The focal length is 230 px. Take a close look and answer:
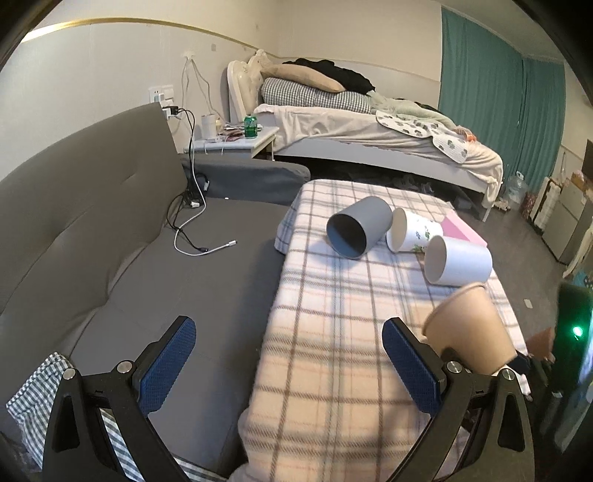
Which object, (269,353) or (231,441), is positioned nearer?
(269,353)

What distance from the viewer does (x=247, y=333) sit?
0.46 m

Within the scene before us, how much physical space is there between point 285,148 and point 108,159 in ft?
3.88

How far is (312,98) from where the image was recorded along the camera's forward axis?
4.377 ft

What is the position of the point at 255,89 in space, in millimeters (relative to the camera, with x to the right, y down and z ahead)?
(-241, -1209, 1344)

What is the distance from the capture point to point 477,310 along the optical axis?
14.5 centimetres

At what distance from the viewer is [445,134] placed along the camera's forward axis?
3.857 ft

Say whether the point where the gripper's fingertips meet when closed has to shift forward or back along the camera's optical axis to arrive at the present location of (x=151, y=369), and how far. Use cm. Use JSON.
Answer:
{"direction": "back", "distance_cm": 6.6}

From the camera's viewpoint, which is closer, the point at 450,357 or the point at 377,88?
the point at 450,357

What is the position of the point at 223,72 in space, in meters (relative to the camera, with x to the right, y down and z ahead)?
(-0.427, -1.201, 1.106)

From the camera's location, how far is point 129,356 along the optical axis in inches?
14.96

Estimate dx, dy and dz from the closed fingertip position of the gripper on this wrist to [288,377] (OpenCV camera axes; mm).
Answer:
(1, 86, 68)

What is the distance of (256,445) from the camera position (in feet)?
0.48

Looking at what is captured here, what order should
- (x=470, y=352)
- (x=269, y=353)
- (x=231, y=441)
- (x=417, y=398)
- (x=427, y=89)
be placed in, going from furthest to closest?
(x=427, y=89)
(x=231, y=441)
(x=269, y=353)
(x=470, y=352)
(x=417, y=398)

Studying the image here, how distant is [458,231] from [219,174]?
0.82 meters

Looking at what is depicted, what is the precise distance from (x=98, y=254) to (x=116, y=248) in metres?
0.07

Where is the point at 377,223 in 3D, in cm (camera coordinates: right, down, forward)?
(13.1, -4.5, 31.3)

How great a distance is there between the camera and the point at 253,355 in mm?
421

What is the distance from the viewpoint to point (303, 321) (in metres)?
0.25

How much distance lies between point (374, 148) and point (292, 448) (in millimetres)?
1549

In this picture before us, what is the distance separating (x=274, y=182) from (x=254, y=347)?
59.2cm

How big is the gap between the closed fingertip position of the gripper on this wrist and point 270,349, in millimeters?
114

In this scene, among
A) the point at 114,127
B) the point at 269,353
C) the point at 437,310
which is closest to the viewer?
the point at 437,310

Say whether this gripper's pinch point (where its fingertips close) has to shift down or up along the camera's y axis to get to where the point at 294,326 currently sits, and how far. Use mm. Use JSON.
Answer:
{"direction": "down", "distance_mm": 46}

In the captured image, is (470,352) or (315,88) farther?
(315,88)

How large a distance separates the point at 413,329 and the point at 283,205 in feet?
2.25

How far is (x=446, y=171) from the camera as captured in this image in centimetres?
125.0
